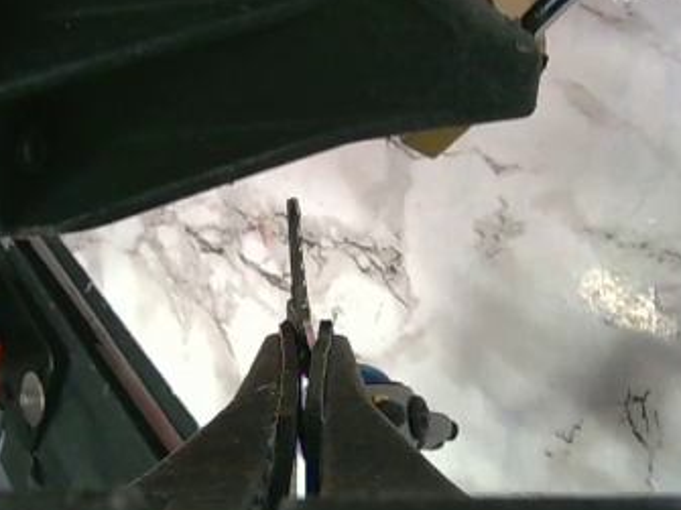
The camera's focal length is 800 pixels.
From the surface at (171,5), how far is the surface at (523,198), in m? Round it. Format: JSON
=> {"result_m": 0.13}
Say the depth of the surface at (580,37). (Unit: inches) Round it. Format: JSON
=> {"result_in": 8}
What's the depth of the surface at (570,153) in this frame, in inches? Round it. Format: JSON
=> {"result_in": 8}
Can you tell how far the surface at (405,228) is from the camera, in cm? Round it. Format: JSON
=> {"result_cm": 24}
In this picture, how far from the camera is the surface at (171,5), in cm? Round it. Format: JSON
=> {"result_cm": 10}
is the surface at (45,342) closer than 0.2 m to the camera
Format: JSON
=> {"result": false}
